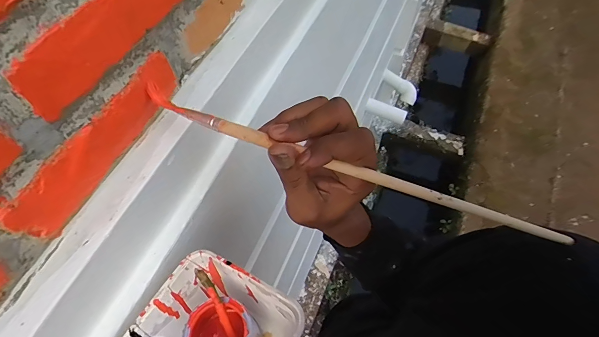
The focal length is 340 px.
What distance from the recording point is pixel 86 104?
0.228 meters

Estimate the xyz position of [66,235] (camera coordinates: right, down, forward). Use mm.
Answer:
(-171, 49, 246)

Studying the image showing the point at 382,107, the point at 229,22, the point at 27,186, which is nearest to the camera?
the point at 27,186

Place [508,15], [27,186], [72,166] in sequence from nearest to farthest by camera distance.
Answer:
1. [27,186]
2. [72,166]
3. [508,15]

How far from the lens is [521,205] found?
1.521 meters

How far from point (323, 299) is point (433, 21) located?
1.825m

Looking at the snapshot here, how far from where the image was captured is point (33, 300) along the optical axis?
0.739ft

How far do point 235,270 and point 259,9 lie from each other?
27.8 centimetres

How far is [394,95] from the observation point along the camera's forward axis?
1.883m

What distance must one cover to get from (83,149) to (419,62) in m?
2.273

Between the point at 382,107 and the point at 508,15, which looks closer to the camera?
the point at 382,107

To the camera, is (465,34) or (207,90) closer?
(207,90)

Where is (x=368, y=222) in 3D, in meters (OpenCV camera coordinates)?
(0.075, 0.059, 0.363)

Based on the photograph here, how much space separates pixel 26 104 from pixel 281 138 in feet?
0.502

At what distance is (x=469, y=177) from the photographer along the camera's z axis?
1.562 metres

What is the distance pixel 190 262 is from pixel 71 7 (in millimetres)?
209

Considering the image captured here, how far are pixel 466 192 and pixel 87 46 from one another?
1.601 metres

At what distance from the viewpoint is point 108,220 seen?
0.834ft

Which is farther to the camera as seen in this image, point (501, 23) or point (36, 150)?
point (501, 23)

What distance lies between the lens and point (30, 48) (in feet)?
0.598

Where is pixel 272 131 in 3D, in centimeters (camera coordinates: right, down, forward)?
(-2.0, -2.7, 24.6)

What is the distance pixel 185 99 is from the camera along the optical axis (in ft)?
1.019

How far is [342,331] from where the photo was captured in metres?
0.513
